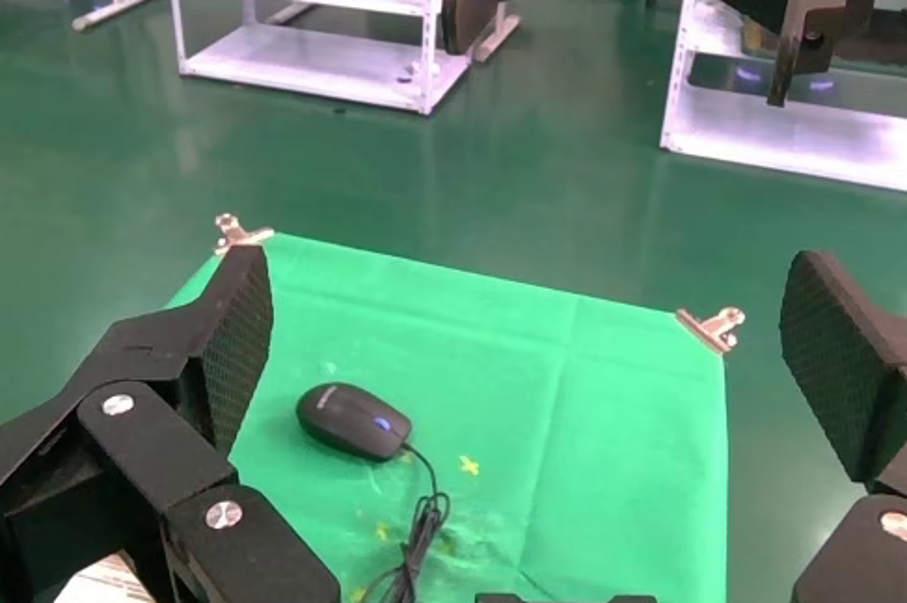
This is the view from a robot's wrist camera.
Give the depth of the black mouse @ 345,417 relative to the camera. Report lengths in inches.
About 27.5 in.
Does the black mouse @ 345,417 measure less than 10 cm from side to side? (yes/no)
yes
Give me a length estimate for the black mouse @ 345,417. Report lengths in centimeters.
Around 9.6 cm, longest side.
